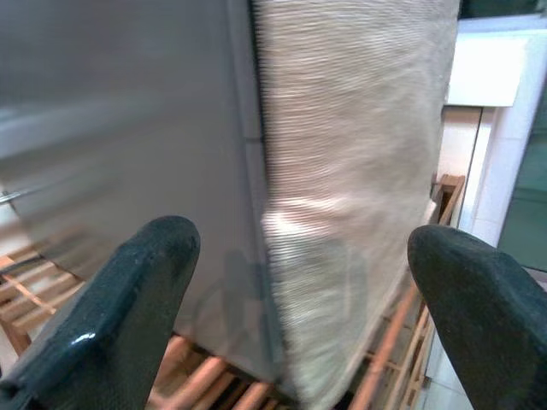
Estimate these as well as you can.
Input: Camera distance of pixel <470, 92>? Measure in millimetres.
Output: Approximately 547 millimetres.
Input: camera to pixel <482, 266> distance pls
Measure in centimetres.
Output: The camera is 7.1 centimetres from pixel <482, 266>.
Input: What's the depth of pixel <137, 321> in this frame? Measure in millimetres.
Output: 65 millimetres.
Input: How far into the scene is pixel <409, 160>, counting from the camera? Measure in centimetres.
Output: About 27.1 centimetres from the camera.
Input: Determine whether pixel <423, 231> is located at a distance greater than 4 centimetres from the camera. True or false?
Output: True.
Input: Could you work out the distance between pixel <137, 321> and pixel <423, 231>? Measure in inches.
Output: I get 2.9 inches.
